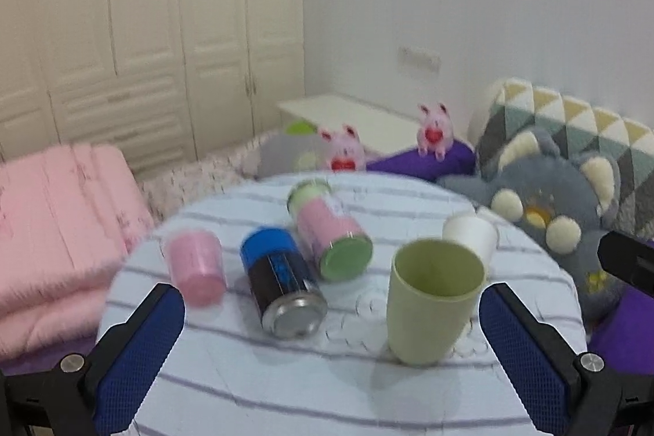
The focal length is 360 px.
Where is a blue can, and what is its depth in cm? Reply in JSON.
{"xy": [290, 300], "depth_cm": 30.3}
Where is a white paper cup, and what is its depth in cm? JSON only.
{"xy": [468, 230], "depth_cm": 37.9}
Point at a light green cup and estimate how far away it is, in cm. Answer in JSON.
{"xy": [438, 279], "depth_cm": 31.4}
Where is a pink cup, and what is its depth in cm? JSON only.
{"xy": [193, 253], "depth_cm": 35.4}
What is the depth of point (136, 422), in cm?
22.1
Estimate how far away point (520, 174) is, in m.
0.883
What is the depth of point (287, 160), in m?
1.398
